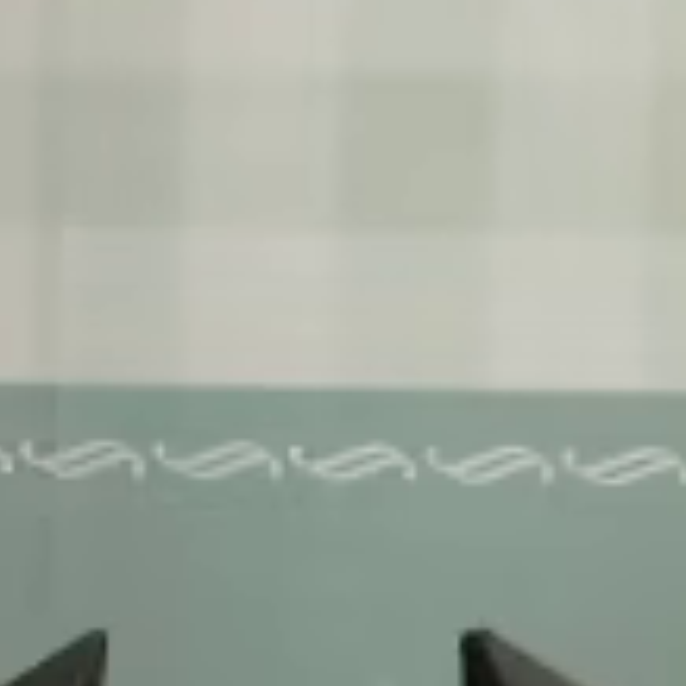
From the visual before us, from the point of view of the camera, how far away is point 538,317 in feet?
1.270

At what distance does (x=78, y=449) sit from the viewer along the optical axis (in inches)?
15.23

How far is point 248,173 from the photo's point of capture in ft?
1.271

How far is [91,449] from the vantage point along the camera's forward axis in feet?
1.269

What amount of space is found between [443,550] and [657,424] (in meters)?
0.066

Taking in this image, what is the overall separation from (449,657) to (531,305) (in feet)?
0.316

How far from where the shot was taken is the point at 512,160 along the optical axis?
0.387 metres

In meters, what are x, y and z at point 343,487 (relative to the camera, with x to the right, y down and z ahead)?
(0.000, 0.039, 0.386)

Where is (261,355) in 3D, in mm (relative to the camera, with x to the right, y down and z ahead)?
(-22, 3, 387)

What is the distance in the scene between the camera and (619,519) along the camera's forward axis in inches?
15.14

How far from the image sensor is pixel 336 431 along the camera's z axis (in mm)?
386

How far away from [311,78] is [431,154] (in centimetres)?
3.8

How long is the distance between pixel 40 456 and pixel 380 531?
9.4cm

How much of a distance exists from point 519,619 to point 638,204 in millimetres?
115

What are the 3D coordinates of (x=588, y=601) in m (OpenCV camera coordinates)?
(0.065, 0.068, 0.383)

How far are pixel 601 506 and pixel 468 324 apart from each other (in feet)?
0.196

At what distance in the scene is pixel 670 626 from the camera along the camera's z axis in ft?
1.256

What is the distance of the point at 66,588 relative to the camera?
0.384 meters
